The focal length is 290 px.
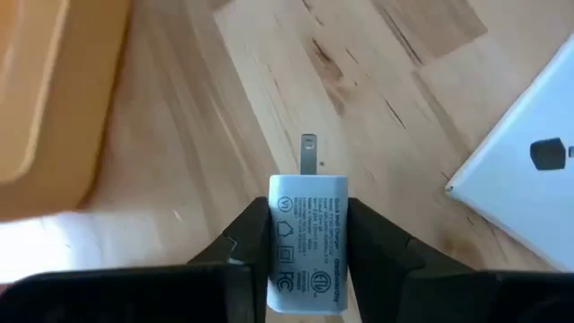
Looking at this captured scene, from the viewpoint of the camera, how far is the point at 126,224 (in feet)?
0.621

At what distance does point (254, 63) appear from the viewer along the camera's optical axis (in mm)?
181

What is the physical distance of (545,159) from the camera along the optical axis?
122 millimetres

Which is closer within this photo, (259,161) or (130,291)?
(130,291)

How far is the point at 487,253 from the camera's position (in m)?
0.134

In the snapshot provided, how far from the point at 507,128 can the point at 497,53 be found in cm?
4.4

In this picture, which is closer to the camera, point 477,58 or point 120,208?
point 477,58

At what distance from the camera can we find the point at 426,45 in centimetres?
15.4

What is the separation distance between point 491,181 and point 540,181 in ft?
0.060

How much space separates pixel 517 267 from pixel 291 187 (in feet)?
0.377

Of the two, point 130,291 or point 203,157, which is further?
point 203,157

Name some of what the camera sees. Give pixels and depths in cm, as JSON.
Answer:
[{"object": "small white wall charger", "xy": [308, 242], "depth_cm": 9.2}]

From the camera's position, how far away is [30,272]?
0.205 m

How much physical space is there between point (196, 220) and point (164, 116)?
0.073 meters

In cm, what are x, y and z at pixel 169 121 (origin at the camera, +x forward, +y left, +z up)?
(19.1, 7.9, 2.8)

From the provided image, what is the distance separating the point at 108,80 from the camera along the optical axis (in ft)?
0.649

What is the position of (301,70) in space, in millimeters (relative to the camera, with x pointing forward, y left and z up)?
(171, -7, 55)

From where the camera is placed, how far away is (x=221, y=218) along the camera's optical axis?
17.2 cm
